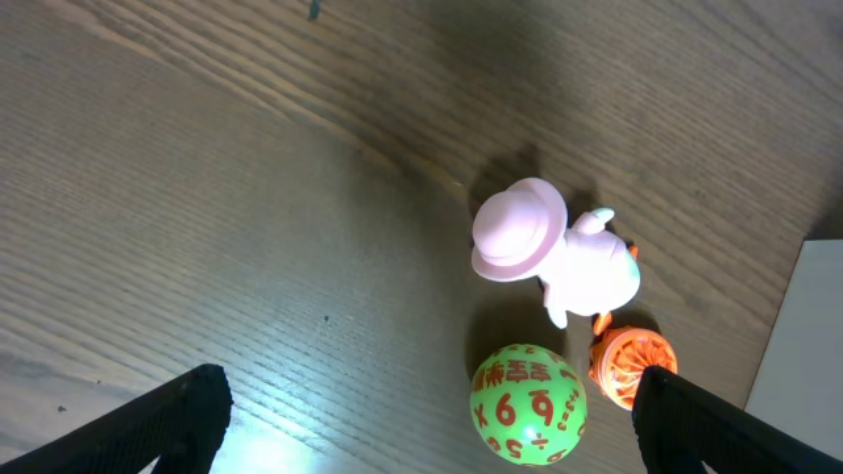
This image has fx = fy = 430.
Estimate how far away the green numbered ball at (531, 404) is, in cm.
22.8
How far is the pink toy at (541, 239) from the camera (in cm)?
25.9
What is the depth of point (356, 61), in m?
0.275
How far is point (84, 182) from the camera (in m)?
0.251
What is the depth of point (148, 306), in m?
0.253
